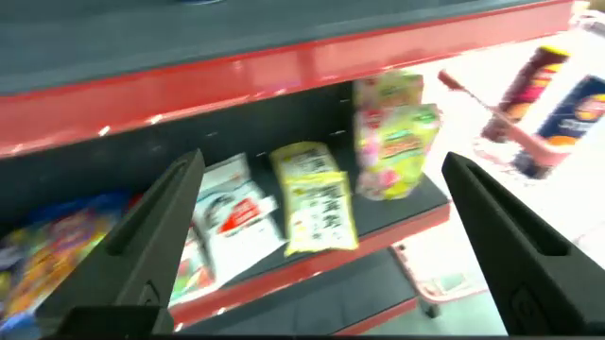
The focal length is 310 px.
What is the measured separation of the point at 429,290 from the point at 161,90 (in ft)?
3.11

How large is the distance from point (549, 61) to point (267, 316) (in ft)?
2.89

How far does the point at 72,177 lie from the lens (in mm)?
604

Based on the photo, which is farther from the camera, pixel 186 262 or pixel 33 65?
pixel 186 262

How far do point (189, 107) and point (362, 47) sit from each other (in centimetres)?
16.6

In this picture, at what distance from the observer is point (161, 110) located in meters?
0.25

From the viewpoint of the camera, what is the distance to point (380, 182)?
63.5cm

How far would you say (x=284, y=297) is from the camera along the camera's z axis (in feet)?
3.03

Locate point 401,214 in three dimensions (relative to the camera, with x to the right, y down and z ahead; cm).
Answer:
(20.9, 7.9, 65.4)

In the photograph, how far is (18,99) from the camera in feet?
0.72

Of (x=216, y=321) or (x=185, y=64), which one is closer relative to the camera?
(x=185, y=64)

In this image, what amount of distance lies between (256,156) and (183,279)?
0.33m

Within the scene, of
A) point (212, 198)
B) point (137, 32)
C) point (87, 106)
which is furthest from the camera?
point (212, 198)

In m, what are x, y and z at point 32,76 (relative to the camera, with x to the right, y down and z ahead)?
(-0.202, -0.077, 0.230)

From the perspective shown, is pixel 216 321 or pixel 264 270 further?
pixel 216 321

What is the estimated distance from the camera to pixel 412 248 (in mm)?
1032

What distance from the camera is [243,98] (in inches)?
10.60

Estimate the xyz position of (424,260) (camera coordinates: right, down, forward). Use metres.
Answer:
(0.414, 0.279, 1.044)

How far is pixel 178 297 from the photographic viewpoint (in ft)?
1.72

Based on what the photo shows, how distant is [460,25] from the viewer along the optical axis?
1.033 feet

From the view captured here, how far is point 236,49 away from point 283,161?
480mm

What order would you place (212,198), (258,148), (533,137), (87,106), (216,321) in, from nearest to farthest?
(87,106)
(533,137)
(212,198)
(258,148)
(216,321)

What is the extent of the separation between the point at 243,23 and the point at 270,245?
402 mm
